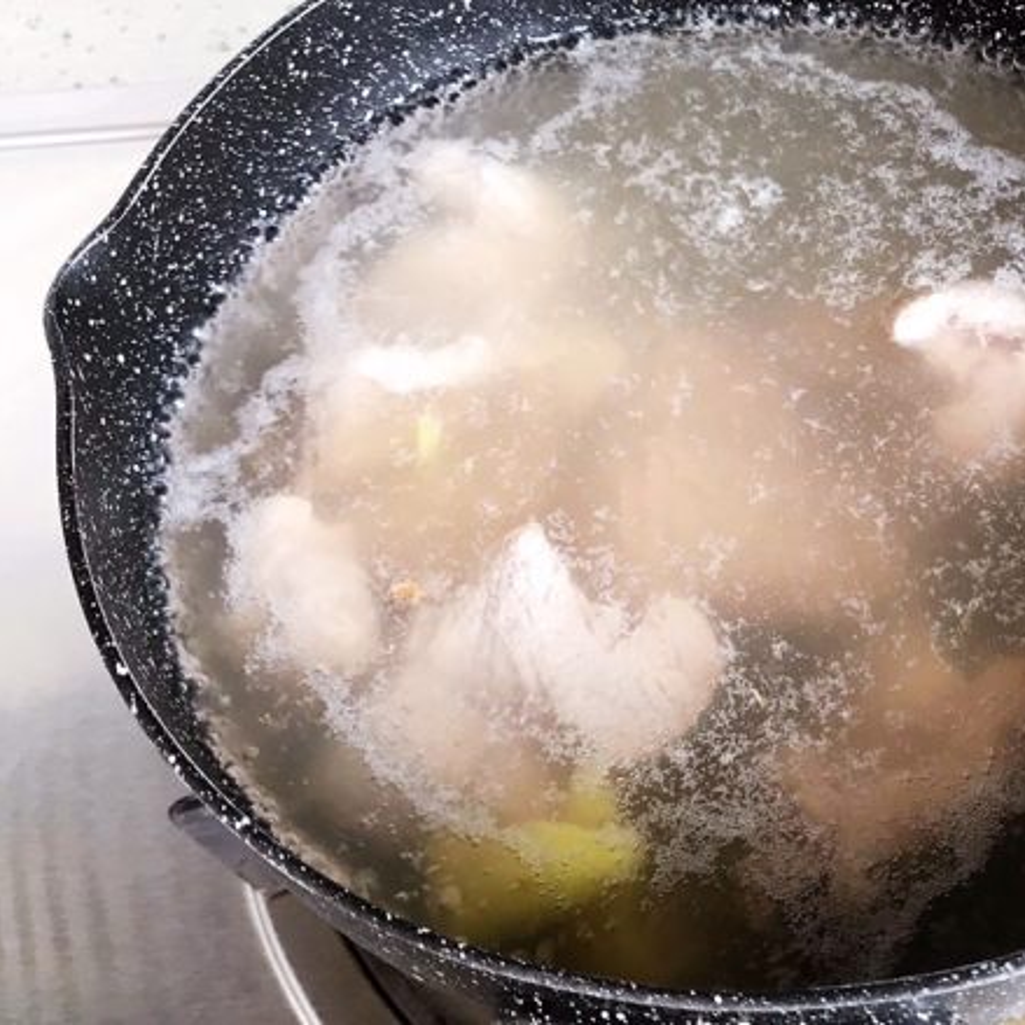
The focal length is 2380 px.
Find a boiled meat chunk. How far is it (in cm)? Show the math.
Pixel: (547, 668)
Endpoints: (379, 696), (724, 654)
Size in pixels = √((724 − 379)² + (696 − 654)²) = 348 px
Real size ≈ 6.3 cm
Distance from the camera = focal length × real size / size in pixels = 2380 × 6.3 / 348 = 43.1 cm
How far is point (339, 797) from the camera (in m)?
0.42
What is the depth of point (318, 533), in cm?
44.3
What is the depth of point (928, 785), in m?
0.42
